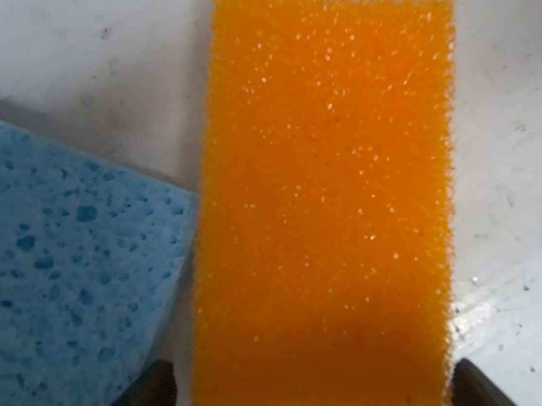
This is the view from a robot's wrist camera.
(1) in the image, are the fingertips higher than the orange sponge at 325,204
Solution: No.
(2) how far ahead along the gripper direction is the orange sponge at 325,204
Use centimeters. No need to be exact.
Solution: 2cm forward.
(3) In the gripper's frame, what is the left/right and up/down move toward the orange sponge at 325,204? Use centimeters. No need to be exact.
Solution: 1cm right; 4cm up.
